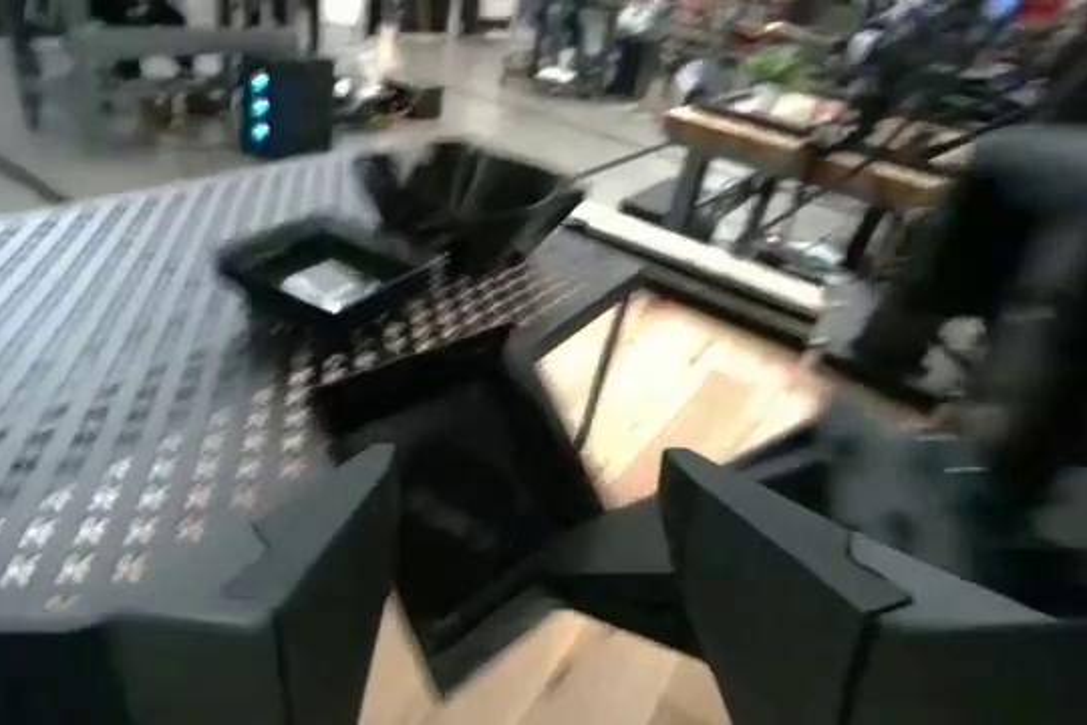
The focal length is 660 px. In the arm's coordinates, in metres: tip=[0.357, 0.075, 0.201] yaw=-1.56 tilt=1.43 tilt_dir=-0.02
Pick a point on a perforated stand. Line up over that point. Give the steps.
Perforated stand: pixel (57, 385)
Where the gripper would land: (476, 699)
Offset right in the image ~ -0.132 m
Offset up in the image ~ 0.083 m
Image right, in the arm's axes = (cos(yaw), sin(yaw)) = (cos(-1.56), sin(-1.56)) = (0.011, -1.000)
Image up, in the arm's axes = (-sin(yaw), cos(yaw)) = (1.000, 0.011)
Move = offset right * image right + offset up * image up = -0.132 * (0.011, -1.000) + 0.083 * (1.000, 0.011) = (0.082, 0.133) m
Goal = tip + move = (0.357, 0.075) + (0.082, 0.133) = (0.439, 0.208) m
Length of the move = sqrt(0.082**2 + 0.133**2) = 0.156 m
Lined up already (within 0.02 m)? 0.156 >= 0.02, so no
